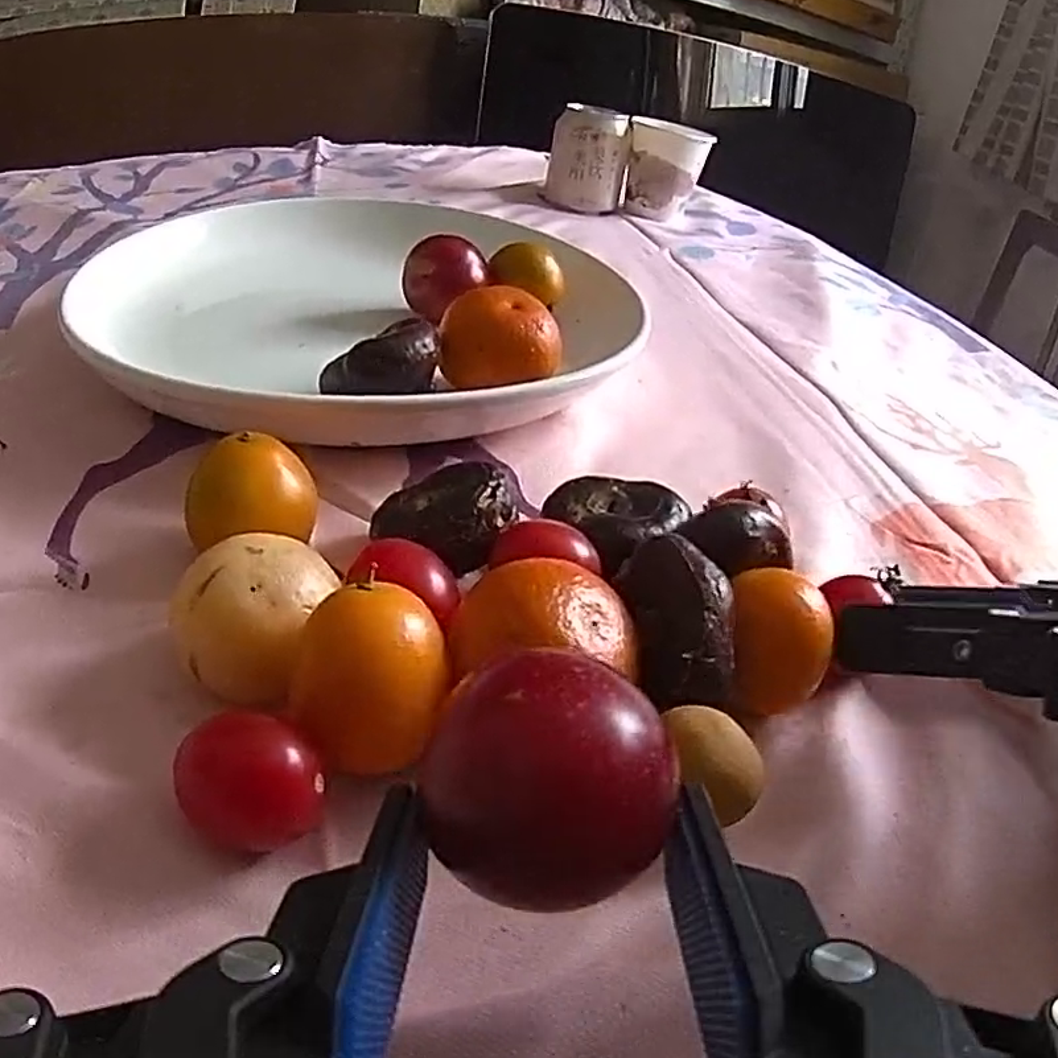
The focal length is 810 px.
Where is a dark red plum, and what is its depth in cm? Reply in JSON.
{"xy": [546, 781], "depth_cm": 10.1}
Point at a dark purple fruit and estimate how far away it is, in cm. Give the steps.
Position in the image: (381, 358)
Opposite edges: (333, 358), (439, 354)
Size in pixels = sqrt((439 - 333)^2 + (358 - 354)^2) = 106 px
Actual size: about 3.6 cm
Depth = focal length * actual size / size in pixels = 810 * 3.6 / 106 = 27.5 cm
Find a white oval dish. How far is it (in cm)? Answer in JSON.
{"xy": [213, 322], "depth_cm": 33.3}
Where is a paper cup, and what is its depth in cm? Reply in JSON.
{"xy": [665, 167], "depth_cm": 60.5}
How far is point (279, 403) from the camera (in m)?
0.231
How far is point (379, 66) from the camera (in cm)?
110.6
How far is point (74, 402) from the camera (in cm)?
27.7
